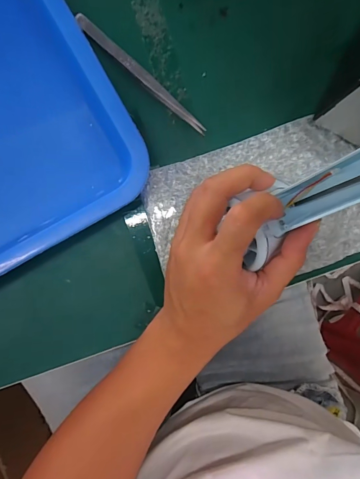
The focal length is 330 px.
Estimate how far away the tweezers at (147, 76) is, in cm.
27.9
